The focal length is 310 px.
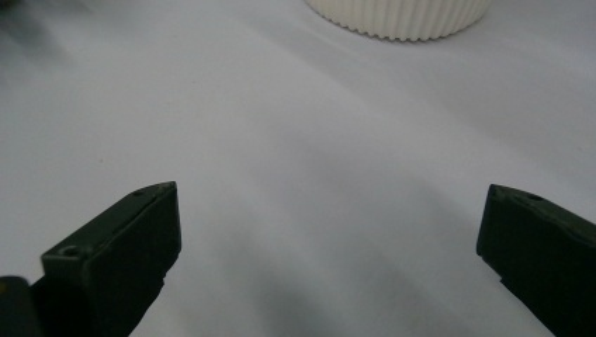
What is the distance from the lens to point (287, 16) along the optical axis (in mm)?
237

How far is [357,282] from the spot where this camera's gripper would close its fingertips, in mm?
44

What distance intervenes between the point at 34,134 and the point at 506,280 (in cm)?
24.7

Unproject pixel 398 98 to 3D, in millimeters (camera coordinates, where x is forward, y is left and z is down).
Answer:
(179, -59, -41)

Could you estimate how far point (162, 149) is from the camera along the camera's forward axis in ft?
0.561

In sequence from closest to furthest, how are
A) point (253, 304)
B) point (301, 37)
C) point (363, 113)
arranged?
1. point (253, 304)
2. point (363, 113)
3. point (301, 37)

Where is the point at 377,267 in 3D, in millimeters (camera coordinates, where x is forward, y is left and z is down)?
(126, -33, 41)

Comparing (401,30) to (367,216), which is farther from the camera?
(401,30)

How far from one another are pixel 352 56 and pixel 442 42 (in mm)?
62

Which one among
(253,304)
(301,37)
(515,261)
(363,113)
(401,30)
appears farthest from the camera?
(301,37)

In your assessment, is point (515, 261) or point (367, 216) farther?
point (367, 216)

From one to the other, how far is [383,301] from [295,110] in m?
0.111

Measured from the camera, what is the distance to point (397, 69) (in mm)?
193

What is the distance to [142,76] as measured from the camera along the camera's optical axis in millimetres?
209

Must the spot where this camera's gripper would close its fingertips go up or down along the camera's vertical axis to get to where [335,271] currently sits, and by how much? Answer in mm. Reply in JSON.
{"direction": "down", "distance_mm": 36}

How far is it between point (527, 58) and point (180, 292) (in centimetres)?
23.7

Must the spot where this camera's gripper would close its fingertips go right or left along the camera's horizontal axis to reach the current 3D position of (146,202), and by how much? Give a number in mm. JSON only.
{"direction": "left", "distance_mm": 46}

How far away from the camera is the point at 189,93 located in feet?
0.642

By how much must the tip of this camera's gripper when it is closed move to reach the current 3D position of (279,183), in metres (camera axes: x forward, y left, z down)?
(0.040, 0.018, 0.001)

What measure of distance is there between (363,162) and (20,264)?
0.549ft

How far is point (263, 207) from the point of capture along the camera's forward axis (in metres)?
0.146

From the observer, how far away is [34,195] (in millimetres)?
160

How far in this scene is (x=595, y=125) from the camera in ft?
0.517

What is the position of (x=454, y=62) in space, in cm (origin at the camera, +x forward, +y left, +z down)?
(19.3, -10.0, -6.7)

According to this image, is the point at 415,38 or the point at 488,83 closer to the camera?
the point at 488,83

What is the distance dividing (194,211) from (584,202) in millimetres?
177

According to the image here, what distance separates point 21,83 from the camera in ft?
0.708
